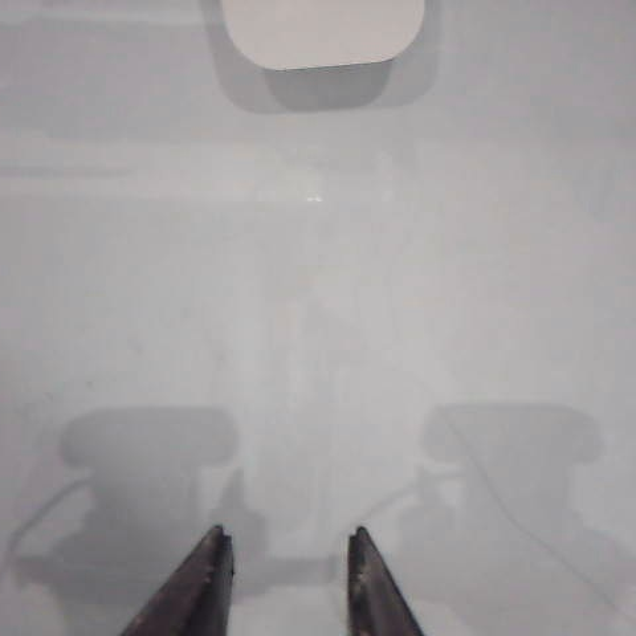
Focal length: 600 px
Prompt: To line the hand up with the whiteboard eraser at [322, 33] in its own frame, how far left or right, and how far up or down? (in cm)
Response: The gripper should go 0.1cm to the left and 5.8cm up.

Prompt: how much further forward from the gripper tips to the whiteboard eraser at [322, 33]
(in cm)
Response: Looks like 14.2cm.

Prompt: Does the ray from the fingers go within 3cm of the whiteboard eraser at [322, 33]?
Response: Nope

